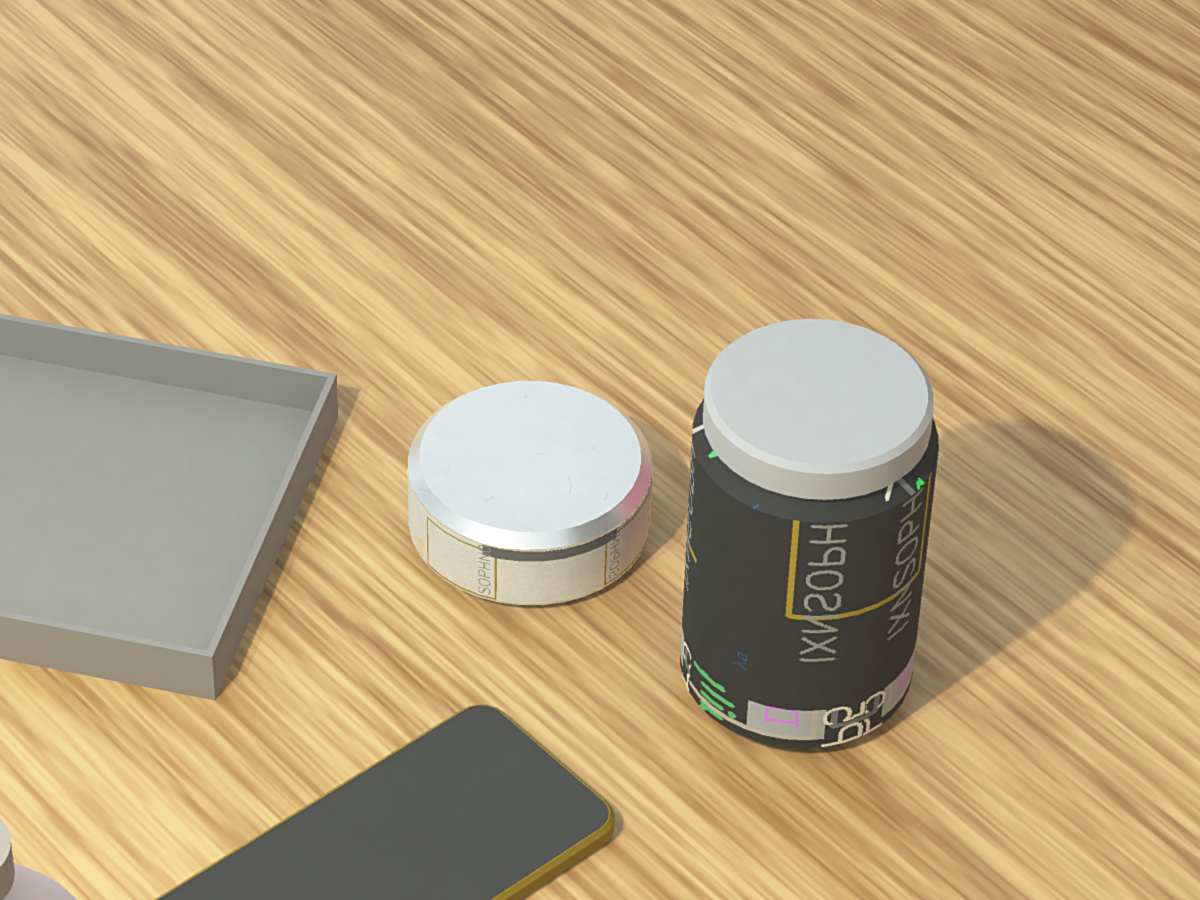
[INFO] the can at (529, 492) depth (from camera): 1.26 metres
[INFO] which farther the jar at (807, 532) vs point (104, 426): Point (104, 426)
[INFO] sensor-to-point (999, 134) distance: 1.47 metres
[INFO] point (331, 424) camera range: 1.33 metres
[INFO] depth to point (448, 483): 1.27 metres
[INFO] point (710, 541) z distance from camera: 1.18 metres
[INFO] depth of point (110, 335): 1.34 metres
